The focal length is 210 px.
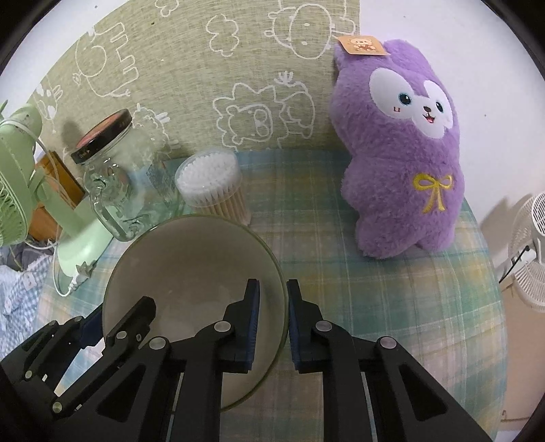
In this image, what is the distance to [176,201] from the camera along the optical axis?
0.23 m

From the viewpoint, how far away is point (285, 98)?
208mm

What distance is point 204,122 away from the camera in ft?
0.78

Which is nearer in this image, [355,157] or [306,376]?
[306,376]

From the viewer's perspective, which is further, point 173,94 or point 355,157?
point 173,94

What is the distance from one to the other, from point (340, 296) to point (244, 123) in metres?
0.23

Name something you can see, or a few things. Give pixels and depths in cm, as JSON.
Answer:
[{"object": "table", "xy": [374, 279], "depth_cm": 16.6}]

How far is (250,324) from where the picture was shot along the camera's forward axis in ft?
0.27

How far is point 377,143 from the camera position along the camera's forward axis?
13.4 cm

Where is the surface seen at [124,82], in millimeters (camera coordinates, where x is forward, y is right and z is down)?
(170, -193, -199)

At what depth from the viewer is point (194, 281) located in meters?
0.15

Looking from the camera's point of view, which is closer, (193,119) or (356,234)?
(356,234)

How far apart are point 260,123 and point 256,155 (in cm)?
4.5

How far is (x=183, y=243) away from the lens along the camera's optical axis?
143mm

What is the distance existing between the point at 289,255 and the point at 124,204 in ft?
0.54

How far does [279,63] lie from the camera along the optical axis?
171 mm

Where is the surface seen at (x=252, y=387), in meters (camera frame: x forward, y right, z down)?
(0.077, -0.008, 0.071)

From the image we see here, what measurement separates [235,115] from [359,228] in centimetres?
19.6
